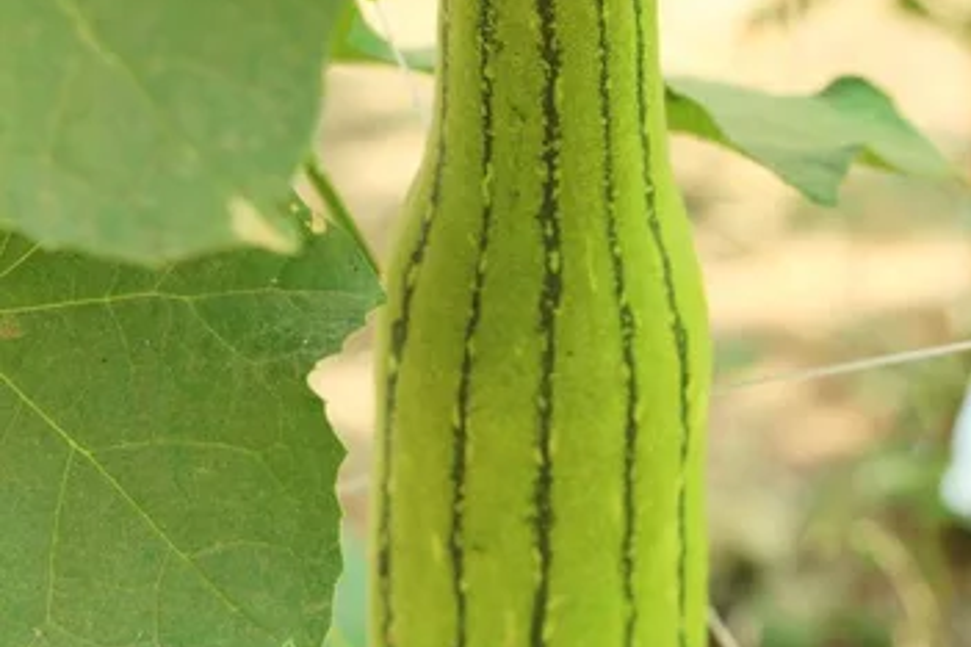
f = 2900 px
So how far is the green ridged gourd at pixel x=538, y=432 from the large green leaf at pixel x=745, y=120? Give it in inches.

I get 3.4 inches.

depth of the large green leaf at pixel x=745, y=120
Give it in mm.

Depth: 599 millimeters.

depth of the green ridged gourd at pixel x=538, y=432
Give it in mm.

Maybe 559 millimeters.

